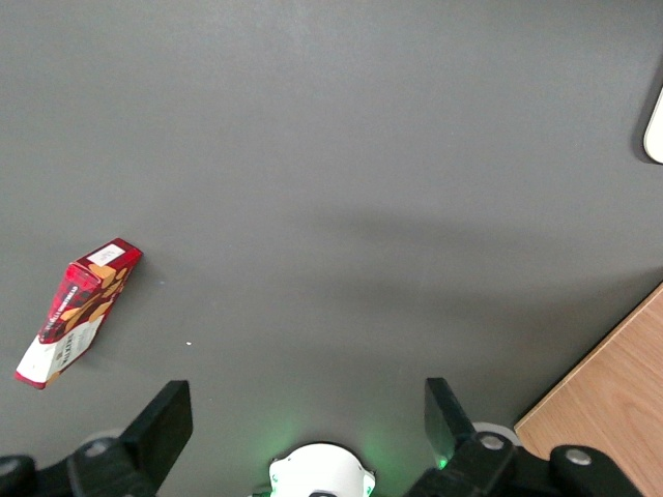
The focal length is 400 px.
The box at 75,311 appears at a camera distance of 0.508 m.
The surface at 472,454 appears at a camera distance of 0.098 m.
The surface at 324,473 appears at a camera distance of 0.647 m.
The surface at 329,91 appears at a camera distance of 0.496 m.
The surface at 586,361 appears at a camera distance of 0.603 m.
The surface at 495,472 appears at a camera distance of 0.091 m.
